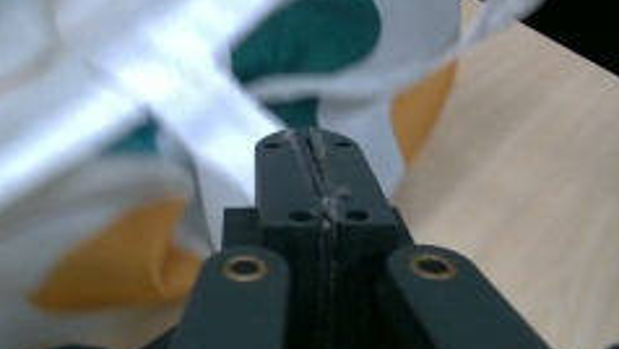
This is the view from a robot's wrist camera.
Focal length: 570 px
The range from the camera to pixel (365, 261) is 8.1 centimetres.
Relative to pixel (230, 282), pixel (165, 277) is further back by 14.9 centimetres.
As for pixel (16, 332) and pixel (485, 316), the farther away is pixel (16, 332).
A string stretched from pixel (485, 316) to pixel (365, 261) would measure 2.0 centimetres.
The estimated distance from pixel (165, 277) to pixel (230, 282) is 15.8 centimetres.
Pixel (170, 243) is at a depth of 21.0 centimetres.
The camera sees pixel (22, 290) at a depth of 19.8 centimetres.
